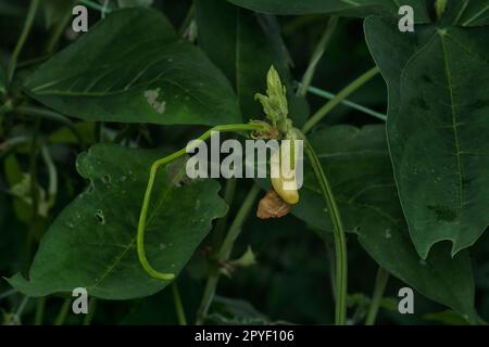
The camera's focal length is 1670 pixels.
<question>Is the camera more than 39 cm away from the green leaf @ [113, 229]? (yes/no)</question>
<answer>yes</answer>
<question>So how far is the green leaf @ [113, 229] from the curved green stem @ [337, 238], in centimetres? Leave out the unit.</question>
<answer>10.7</answer>
<question>How far does the curved green stem @ [337, 238] lie from the point of view of this shot, in centimetres? Leave out the unit.</question>
<answer>74.0</answer>
<question>Could you estimate how far the spot at [458, 155] is from the camera, in centimetres? Leave out the unit.</question>
<answer>73.8</answer>
<question>How far does the camera sit from the spot at [461, 10], in centimetres? Leave out the unit.</question>
<answer>79.4</answer>
